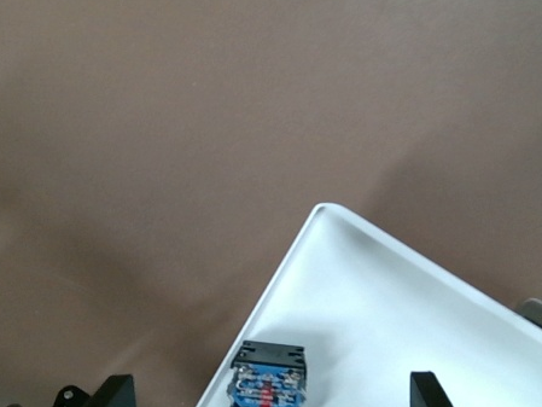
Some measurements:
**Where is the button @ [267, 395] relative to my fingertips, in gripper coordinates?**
0.7 centimetres left, 4.3 centimetres down, 7.0 centimetres forward

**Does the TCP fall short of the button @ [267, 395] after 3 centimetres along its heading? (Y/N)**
Y

